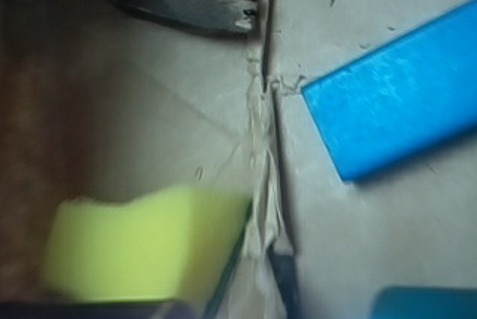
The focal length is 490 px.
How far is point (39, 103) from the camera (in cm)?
17.5
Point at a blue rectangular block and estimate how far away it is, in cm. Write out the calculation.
Pixel: (476, 64)
Edge pixels: (406, 35), (456, 134)
Size in the image = sqrt((456 - 406)**2 + (134 - 35)**2) = 111 px
Real size ~ 2.8 cm
Depth = focal length * real size / size in the image = 490 * 2.8 / 111 = 12.4 cm
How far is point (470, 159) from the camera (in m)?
0.125
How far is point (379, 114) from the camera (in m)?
0.124
